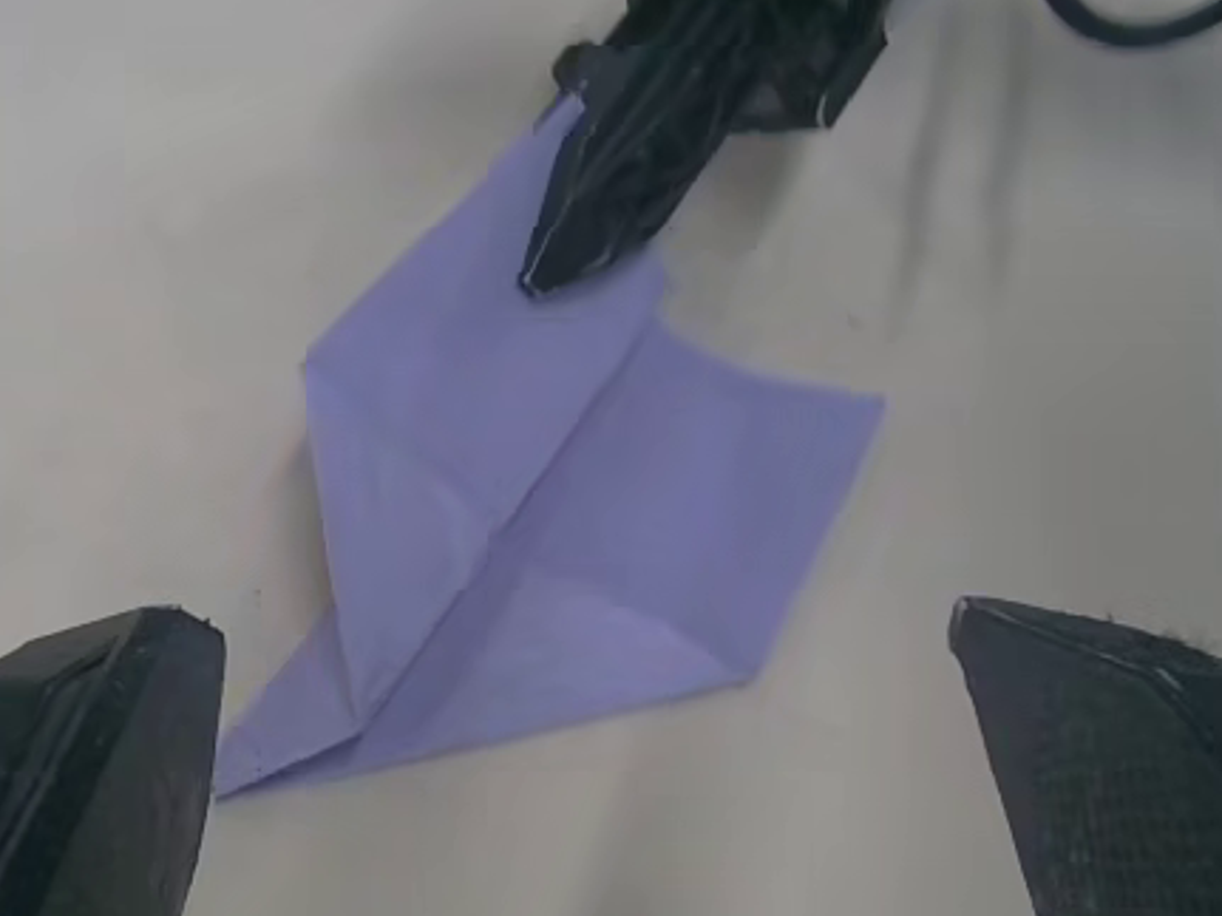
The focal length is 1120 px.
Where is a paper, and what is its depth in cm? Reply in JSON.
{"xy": [579, 514], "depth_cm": 22.0}
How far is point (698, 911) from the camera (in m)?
0.18
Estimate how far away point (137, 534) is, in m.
0.22
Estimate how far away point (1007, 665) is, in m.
0.09
